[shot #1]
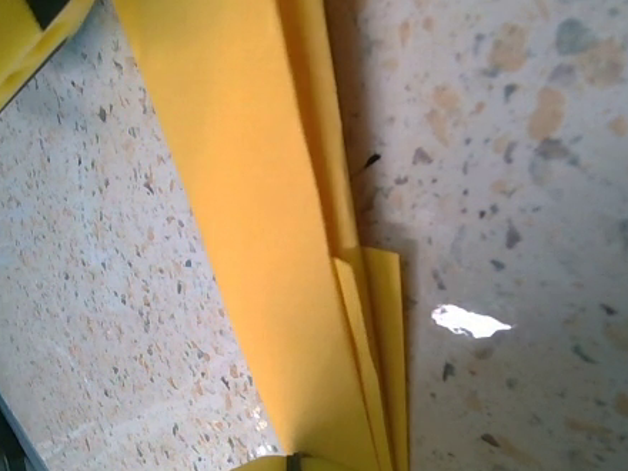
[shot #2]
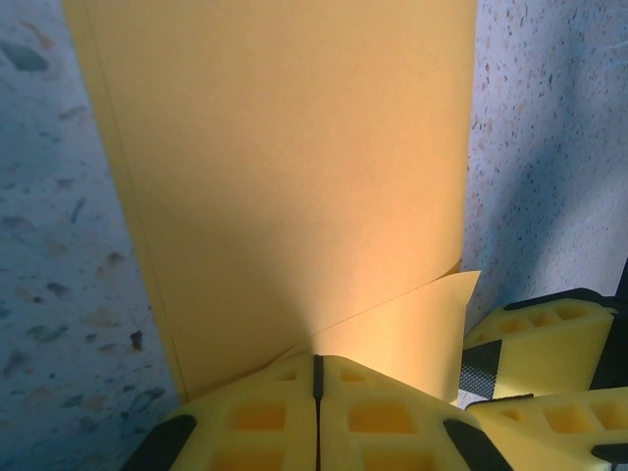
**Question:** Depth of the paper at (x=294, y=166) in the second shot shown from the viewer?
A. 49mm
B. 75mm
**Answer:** B. 75mm

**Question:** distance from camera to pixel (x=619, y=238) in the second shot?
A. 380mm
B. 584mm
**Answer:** A. 380mm

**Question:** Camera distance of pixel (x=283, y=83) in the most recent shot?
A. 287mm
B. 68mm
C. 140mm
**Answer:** B. 68mm

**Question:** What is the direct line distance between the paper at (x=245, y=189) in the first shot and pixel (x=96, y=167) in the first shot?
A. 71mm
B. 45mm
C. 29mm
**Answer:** A. 71mm

